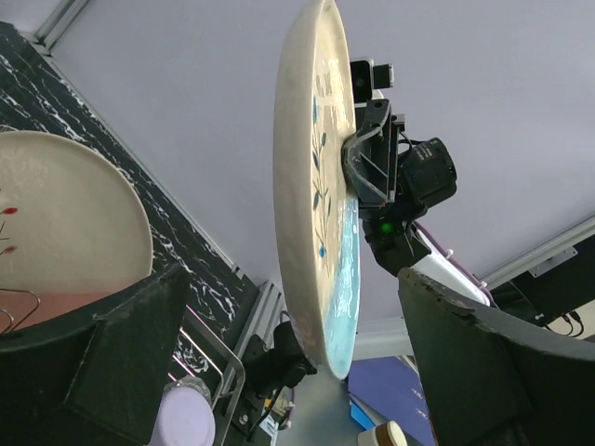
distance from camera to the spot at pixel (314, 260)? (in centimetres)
13.1 cm
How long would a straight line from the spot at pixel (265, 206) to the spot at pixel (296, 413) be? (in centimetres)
44.2 cm
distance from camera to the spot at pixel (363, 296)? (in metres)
0.905 m
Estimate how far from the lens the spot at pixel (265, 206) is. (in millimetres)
851 mm
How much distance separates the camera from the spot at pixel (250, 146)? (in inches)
31.8 in
